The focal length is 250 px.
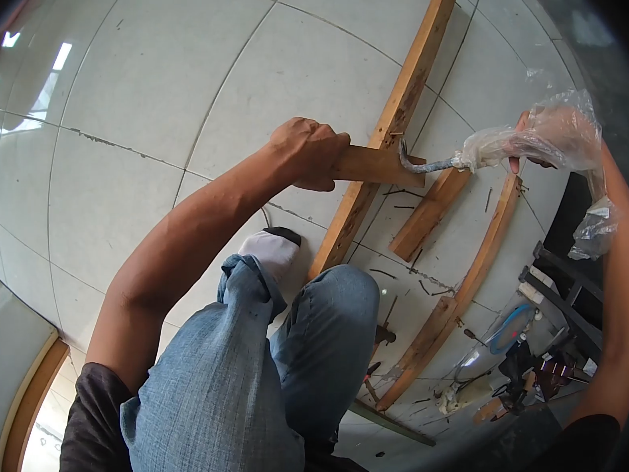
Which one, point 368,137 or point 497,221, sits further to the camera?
point 497,221

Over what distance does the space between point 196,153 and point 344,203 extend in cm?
30.2

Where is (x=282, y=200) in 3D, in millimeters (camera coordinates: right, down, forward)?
(-62, -70, 483)

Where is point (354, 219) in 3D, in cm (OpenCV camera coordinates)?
(7.8, -3.2, 47.1)

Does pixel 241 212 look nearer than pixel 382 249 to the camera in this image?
Yes

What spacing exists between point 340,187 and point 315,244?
13.2 cm

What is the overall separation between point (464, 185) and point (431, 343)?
51.3 centimetres

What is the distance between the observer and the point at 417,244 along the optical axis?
53.6 cm

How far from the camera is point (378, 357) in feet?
2.349

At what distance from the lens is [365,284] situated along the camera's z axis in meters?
0.409

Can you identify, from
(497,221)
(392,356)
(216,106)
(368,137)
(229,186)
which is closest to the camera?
(229,186)

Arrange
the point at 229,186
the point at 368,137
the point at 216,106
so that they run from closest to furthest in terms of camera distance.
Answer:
the point at 229,186 < the point at 216,106 < the point at 368,137

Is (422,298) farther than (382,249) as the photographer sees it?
Yes

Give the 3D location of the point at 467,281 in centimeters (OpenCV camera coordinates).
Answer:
(47.2, 13.0, 64.2)

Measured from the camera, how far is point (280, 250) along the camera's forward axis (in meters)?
0.488

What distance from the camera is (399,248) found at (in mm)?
534

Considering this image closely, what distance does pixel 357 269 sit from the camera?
0.421 metres

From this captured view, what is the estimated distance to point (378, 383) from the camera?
0.789m

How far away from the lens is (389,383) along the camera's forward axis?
0.807 metres

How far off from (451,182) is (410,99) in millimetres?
213

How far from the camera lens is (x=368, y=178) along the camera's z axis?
0.403 metres

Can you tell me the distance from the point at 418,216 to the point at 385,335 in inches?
14.19

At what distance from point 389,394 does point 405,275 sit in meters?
0.583
